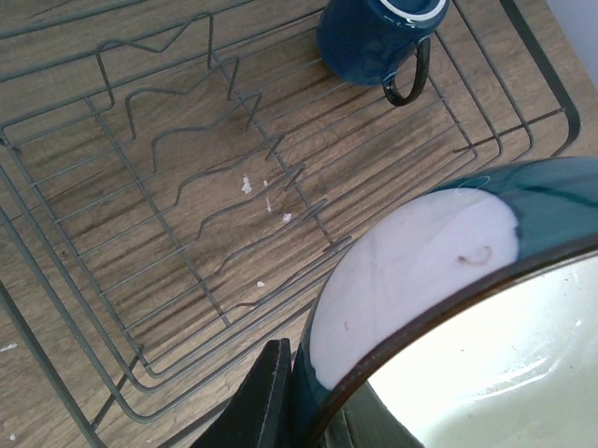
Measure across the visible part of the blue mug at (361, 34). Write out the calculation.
Physical size: about 10.0 cm
Opposite edges: (320, 22), (429, 55)
Apparent size = sqrt((429 - 320)^2 + (55 - 22)^2) = 114 px
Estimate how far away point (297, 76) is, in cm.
35.5
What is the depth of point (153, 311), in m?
0.263
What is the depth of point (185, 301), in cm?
29.2
